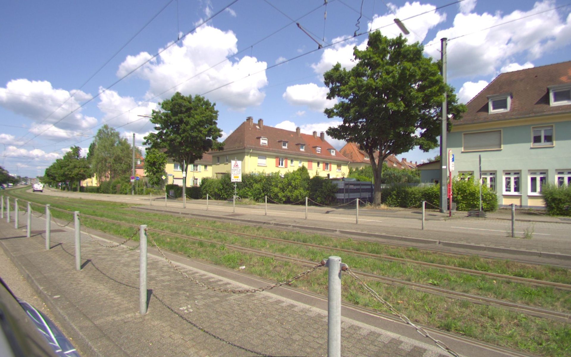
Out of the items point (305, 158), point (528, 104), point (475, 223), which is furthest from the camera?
point (305, 158)

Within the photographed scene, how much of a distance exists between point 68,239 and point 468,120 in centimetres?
2548

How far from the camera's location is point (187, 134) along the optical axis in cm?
3211

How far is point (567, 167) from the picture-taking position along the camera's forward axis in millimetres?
18903

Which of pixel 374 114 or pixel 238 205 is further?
pixel 238 205

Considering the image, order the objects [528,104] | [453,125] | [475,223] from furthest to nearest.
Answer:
[528,104], [453,125], [475,223]

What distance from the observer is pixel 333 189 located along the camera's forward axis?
2405 centimetres

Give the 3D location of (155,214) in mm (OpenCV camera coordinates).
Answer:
(-7579, 2142, 17922)

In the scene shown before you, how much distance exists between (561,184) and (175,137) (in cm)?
3239

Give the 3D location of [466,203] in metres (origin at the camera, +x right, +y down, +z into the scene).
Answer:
(12.14, 1.64, 19.48)

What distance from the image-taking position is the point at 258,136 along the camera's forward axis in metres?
44.0

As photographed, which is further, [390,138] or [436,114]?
[436,114]

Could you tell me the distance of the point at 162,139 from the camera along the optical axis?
114 ft

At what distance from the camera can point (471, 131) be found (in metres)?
22.5

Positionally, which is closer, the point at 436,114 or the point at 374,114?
the point at 374,114

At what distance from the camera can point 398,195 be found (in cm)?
2223

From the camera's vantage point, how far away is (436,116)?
20254 millimetres

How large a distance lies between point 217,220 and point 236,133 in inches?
1233

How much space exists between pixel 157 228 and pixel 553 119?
968 inches

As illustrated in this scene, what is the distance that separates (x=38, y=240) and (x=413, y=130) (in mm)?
18198

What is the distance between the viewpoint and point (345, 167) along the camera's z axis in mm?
56467

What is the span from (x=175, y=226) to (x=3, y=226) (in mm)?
5779

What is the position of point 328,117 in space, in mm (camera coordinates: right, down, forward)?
(3545, -4386, 22295)
